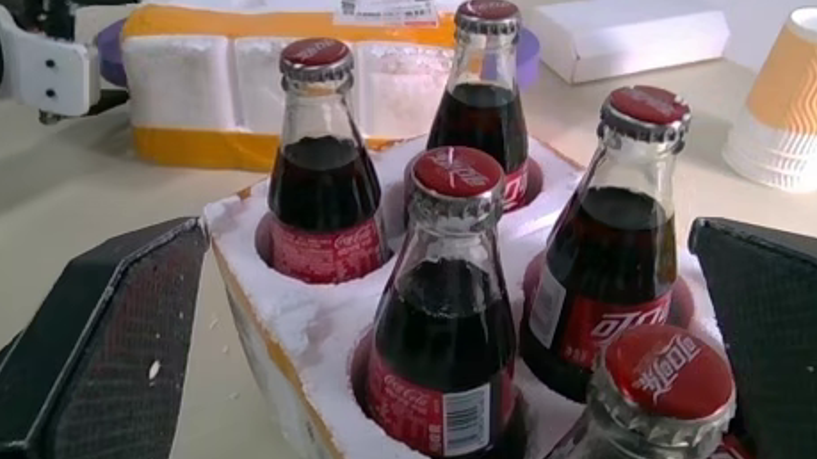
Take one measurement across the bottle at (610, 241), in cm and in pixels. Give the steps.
Physical size ≈ 4.2 cm
Endpoints: (555, 224), (676, 263)
Apparent size = √((676 − 555)² + (263 − 224)²) = 127 px
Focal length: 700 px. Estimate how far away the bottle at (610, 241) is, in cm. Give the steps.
Distance = focal length × physical size / apparent size = 700 × 4.2 / 127 = 23.1 cm
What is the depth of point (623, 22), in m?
0.620
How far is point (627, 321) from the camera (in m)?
0.235
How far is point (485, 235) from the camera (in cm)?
20.6
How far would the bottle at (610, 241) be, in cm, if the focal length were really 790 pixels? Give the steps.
Distance = focal length × physical size / apparent size = 790 × 4.2 / 127 = 26.1 cm
